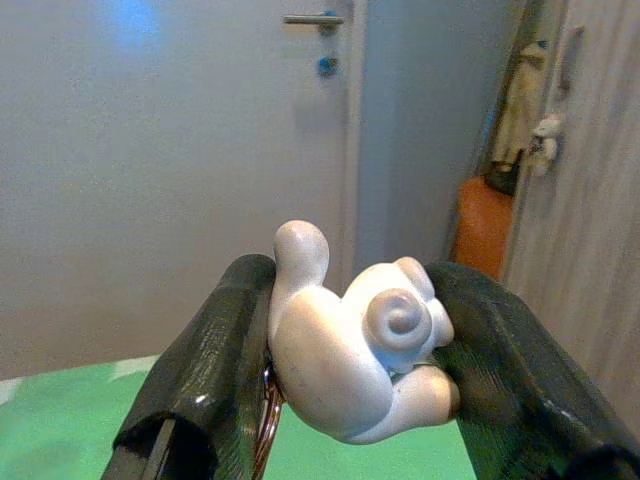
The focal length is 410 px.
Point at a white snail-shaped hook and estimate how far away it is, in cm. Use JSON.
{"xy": [351, 345], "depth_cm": 7.2}
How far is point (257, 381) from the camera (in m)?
0.073
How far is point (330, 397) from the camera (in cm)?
7.1
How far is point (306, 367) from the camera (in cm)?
7.4
